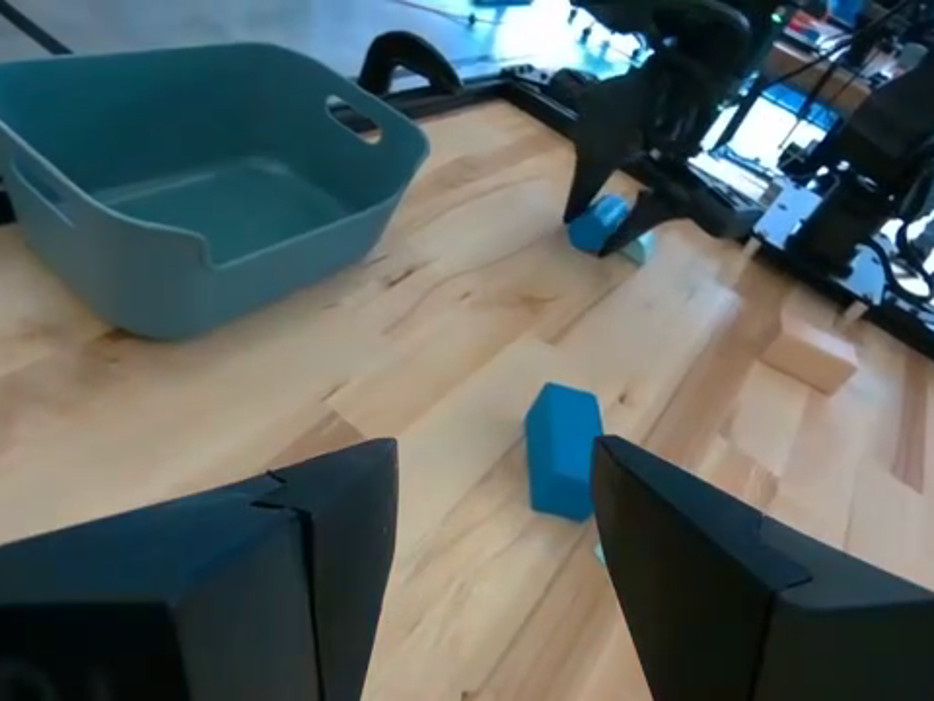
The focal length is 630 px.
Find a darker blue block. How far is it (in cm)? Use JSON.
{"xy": [561, 419], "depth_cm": 31.2}
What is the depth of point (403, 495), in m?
0.29
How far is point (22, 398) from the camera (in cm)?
26.0
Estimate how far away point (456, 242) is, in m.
0.45
